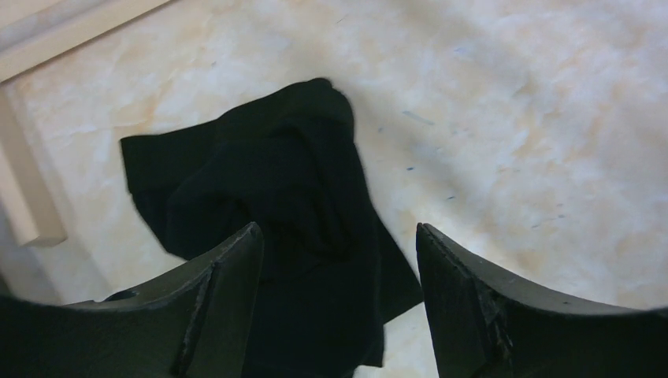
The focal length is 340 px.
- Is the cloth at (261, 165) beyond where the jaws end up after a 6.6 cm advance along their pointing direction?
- no
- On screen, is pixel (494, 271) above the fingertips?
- no
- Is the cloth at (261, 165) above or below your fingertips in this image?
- above
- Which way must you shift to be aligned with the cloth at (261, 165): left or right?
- left
